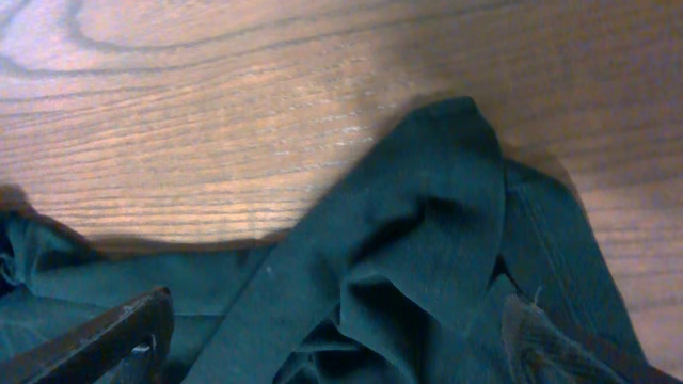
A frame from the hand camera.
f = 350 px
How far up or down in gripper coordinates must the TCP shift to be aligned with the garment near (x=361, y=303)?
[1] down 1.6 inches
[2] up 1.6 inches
[1] down 1.6 inches
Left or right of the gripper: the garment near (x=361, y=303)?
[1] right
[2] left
[1] right
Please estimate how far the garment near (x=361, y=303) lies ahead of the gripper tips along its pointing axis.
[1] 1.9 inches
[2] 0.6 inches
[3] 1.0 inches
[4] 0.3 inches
[1] 1.9 inches
